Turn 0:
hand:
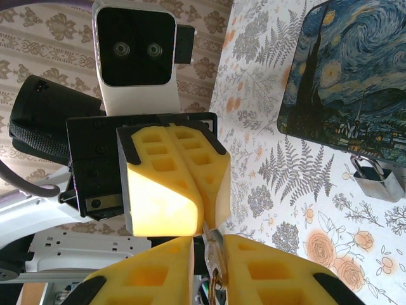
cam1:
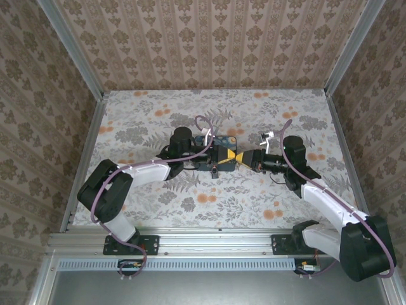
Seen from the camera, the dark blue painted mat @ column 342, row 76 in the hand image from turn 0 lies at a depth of 19.6 cm.
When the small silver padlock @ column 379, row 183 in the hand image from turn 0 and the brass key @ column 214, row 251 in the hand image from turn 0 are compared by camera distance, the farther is the small silver padlock.
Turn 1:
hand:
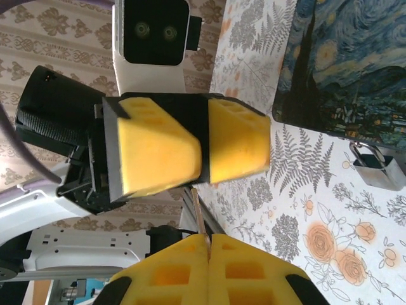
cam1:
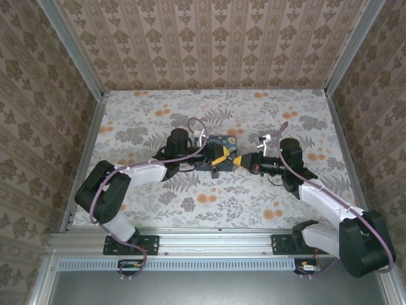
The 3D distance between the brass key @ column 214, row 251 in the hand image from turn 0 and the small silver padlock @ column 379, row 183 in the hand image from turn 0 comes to 18.1 cm.
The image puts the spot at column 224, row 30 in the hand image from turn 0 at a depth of 77.4 cm.
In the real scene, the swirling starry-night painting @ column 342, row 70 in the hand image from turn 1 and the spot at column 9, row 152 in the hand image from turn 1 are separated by 73.6 cm, point to point.
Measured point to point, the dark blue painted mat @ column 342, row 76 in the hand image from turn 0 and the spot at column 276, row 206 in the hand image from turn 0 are 22.4 cm apart.
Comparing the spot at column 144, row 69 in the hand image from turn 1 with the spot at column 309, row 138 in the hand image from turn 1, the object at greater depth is the spot at column 309, row 138 in the hand image from turn 1.
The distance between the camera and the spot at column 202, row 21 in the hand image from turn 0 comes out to 74.8 cm.
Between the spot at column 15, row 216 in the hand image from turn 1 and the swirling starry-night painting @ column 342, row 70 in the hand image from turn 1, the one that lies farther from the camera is the spot at column 15, row 216 in the hand image from turn 1.
